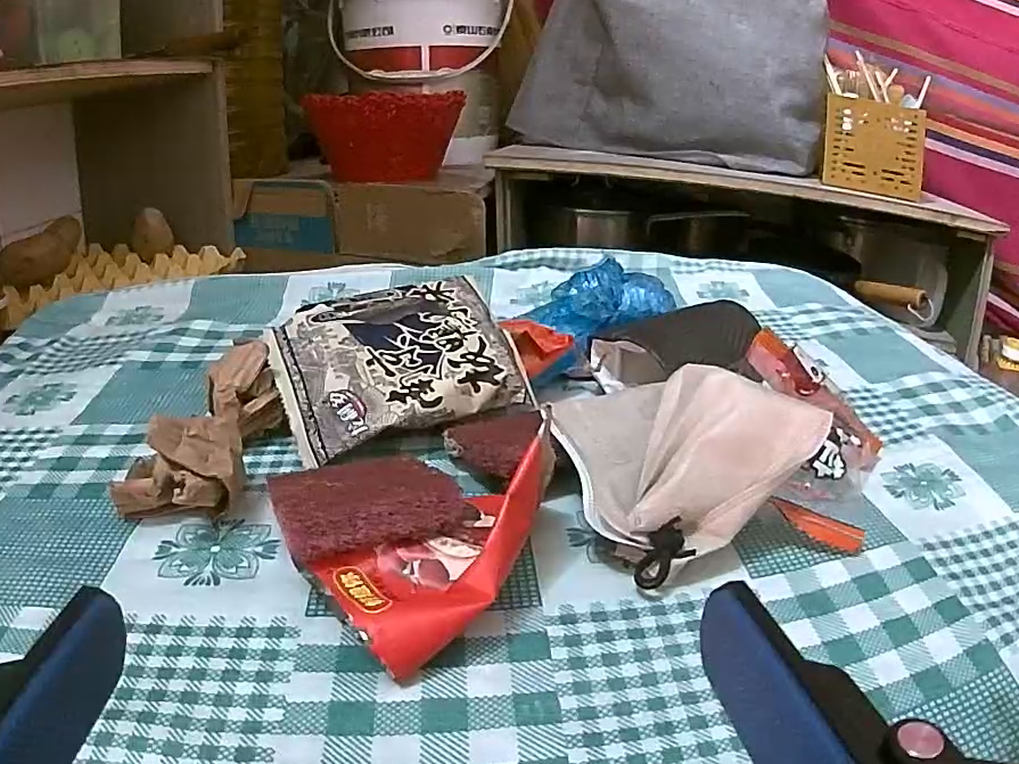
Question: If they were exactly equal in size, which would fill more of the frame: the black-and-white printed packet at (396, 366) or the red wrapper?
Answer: the red wrapper

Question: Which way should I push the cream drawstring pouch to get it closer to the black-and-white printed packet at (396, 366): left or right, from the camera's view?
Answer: left

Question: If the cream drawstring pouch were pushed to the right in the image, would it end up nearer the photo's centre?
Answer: no

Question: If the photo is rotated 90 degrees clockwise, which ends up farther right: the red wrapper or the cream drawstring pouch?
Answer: the cream drawstring pouch

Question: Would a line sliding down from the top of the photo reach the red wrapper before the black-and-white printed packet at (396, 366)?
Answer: no

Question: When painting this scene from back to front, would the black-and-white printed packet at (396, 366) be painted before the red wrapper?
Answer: yes

